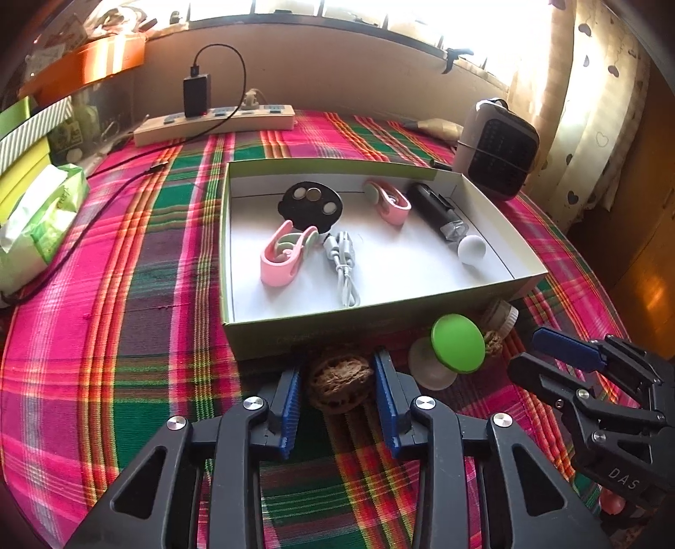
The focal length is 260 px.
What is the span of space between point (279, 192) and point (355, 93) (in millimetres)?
427

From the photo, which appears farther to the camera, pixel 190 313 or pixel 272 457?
pixel 190 313

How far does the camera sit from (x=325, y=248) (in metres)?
0.172

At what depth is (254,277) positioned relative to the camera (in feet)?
0.500

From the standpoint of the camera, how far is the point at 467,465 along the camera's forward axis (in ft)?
0.339

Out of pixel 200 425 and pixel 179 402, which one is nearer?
pixel 200 425

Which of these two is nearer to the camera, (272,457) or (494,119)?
(272,457)

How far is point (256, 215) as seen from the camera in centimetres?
18.9

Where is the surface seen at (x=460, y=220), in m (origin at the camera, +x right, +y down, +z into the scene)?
(0.107, -0.058, 0.203)

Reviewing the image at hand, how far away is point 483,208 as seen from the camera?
228 mm

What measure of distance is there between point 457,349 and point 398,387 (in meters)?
0.045

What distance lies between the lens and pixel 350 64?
0.397 metres

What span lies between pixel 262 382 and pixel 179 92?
0.579 metres

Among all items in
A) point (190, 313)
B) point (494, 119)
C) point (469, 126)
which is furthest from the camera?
point (469, 126)

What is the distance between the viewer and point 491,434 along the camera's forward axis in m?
0.060

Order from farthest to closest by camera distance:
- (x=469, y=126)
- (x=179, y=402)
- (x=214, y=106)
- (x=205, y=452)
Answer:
1. (x=214, y=106)
2. (x=469, y=126)
3. (x=179, y=402)
4. (x=205, y=452)

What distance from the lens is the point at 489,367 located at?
0.474ft

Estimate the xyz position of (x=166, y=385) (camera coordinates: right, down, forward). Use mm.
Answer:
(-86, 50, 104)

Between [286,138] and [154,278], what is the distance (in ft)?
0.863

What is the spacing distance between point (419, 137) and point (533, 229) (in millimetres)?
289

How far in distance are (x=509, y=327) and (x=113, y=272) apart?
271 millimetres

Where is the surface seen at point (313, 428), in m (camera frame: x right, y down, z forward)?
(-0.011, 0.066, 0.109)

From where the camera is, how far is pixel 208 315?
13.4 cm
